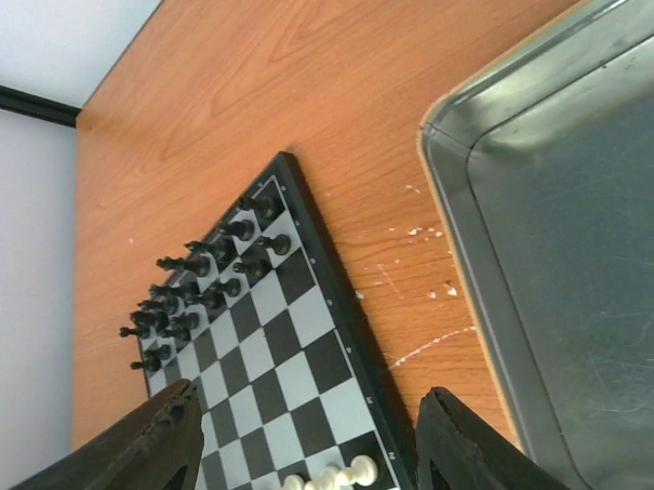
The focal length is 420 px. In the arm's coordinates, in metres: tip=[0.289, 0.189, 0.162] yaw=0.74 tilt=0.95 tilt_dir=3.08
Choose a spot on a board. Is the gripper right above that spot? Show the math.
Board: pixel (284, 365)
Going straight down, the gripper lands at: (492, 364)
Gap right in the picture ≈ -0.159 m
Gap up in the picture ≈ -0.014 m
Picture right, in the arm's axes = (cos(yaw), sin(yaw)) = (cos(0.74), sin(0.74)) = (0.738, 0.674)
Picture up, in the arm's axes = (-sin(yaw), cos(yaw)) = (-0.674, 0.738)
Move = gap right × picture right + gap up × picture up = -0.159 × (0.738, 0.674) + (-0.014) × (-0.674, 0.738) = (-0.108, -0.117) m
Goal = tip + move = (0.289, 0.189) + (-0.108, -0.117) = (0.181, 0.072) m
Distance to move = √((-0.108)² + (-0.117)²) = 0.159 m
Lined up (within 0.02 m)? 0.159 ≥ 0.02, so no
